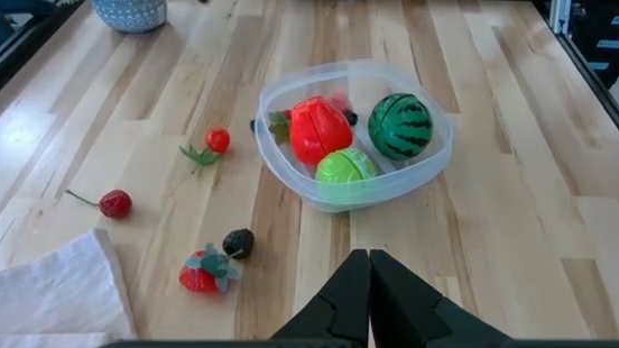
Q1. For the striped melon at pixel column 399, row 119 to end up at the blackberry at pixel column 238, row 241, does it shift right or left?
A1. left

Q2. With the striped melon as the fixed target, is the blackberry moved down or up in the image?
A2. up

